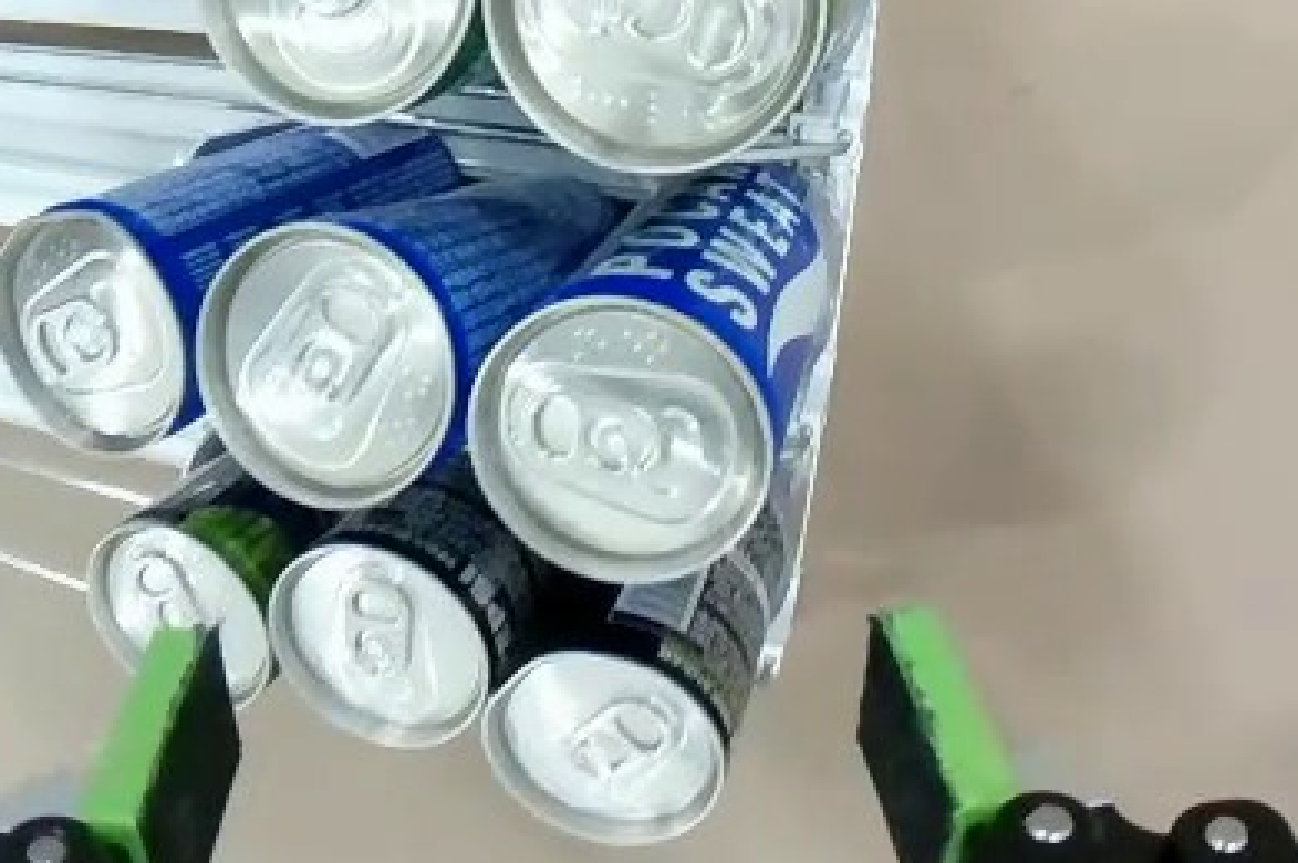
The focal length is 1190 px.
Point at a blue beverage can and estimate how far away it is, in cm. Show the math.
Position in the image: (635, 406)
Endpoints: (582, 270), (771, 475)
Apparent size = √((771 - 582)² + (475 - 270)²) = 279 px
Physical size ≈ 4.6 cm
Distance = focal length · physical size / apparent size = 1190 · 4.6 / 279 = 19.6 cm
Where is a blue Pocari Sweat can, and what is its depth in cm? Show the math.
Position in the image: (350, 326)
Endpoints: (282, 230), (477, 368)
Apparent size = √((477 - 282)² + (368 - 230)²) = 239 px
Physical size ≈ 4.1 cm
Distance = focal length · physical size / apparent size = 1190 · 4.1 / 239 = 20.4 cm
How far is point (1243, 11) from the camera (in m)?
0.266
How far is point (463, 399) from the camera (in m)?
0.203
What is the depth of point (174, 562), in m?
0.262
